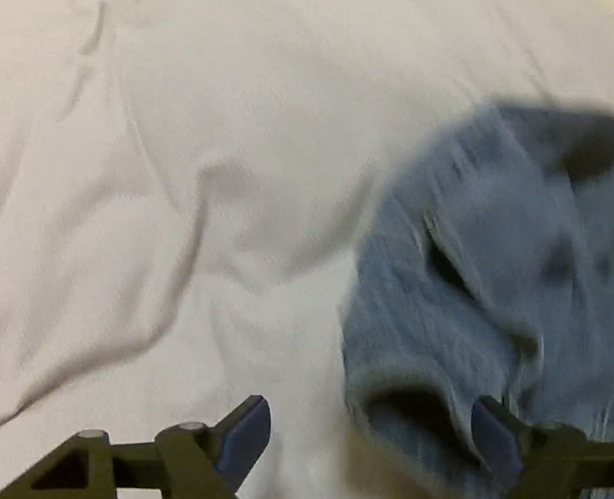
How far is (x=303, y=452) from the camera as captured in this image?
0.267 metres

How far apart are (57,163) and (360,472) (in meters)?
0.320

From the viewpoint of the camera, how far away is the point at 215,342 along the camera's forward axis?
0.948ft

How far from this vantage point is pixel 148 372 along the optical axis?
0.265 metres

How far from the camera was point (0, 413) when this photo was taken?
0.733 feet

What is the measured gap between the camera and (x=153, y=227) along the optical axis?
0.317m

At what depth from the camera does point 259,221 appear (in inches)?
13.21

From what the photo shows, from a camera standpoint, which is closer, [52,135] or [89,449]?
[89,449]

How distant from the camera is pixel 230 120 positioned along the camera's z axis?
35.9 centimetres

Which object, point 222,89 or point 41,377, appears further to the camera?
point 222,89

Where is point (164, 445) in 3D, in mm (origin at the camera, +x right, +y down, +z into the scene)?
(-32, 42, 91)

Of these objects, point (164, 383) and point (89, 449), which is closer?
point (89, 449)

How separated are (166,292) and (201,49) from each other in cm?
22.9

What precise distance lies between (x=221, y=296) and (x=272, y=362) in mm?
56

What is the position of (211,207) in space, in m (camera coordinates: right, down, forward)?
(-0.070, -0.031, 0.333)

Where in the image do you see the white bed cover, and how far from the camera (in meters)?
(134, 145), 0.343 meters

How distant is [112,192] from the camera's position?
12.69 inches

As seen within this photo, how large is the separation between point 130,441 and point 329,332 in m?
0.151
